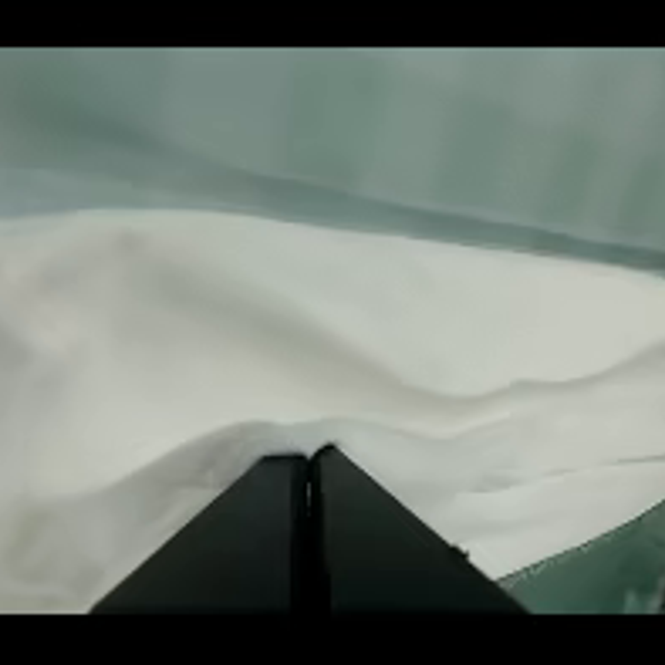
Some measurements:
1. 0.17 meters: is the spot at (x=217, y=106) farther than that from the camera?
Yes.
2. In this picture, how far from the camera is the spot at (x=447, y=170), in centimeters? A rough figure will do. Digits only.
30
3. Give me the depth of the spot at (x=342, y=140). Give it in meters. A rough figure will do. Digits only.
0.26
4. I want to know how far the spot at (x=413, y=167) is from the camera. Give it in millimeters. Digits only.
286
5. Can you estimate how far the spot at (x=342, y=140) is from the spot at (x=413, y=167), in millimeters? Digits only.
38
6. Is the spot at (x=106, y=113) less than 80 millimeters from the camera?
No.
